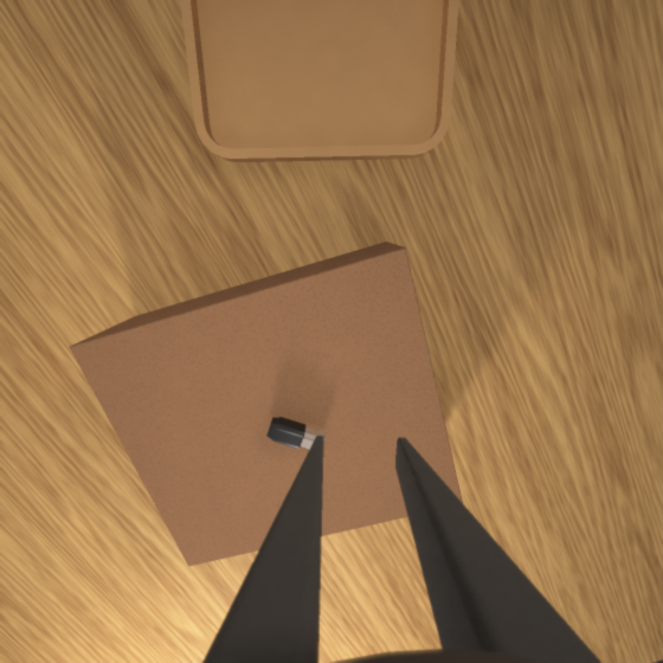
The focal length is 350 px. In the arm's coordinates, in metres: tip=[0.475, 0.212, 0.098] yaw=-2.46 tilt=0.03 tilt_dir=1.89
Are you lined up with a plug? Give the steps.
Plug: at (291, 433)
Where the gripper would land: (345, 334)
Offset right in the image ≈ -0.034 m
Offset up in the image ≈ -0.068 m
Image right, in the arm's axes = (cos(yaw), sin(yaw)) = (cos(-2.46), sin(-2.46)) = (-0.777, -0.630)
Image up, in the arm's axes = (-sin(yaw), cos(yaw)) = (0.630, -0.777)
Move = offset right × image right + offset up × image up = -0.034 × (-0.777, -0.630) + (-0.068) × (0.630, -0.777) = (-0.016, 0.074) m
Target = tip + move = (0.475, 0.212) + (-0.016, 0.074) = (0.459, 0.286) m
Distance to move = √((-0.016)² + 0.074²) = 0.076 m
Lined up (within 0.02 m)? 0.076 ≥ 0.02, so no
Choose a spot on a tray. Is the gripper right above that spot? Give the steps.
Tray: at (320, 77)
Where the gripper would land: (345, 334)
Offset right in the image ≈ -0.022 m
Offset up in the image ≈ 0.173 m
Image right, in the arm's axes = (cos(yaw), sin(yaw)) = (cos(-2.46), sin(-2.46)) = (-0.777, -0.630)
Image up, in the arm's axes = (-sin(yaw), cos(yaw)) = (0.630, -0.777)
Move = offset right × image right + offset up × image up = -0.022 × (-0.777, -0.630) + 0.173 × (0.630, -0.777) = (0.126, -0.121) m
Target = tip + move = (0.475, 0.212) + (0.126, -0.121) = (0.601, 0.091) m
Distance to move = √(0.126² + (-0.121)²) = 0.175 m
Lined up (within 0.02 m)? 0.175 ≥ 0.02, so no
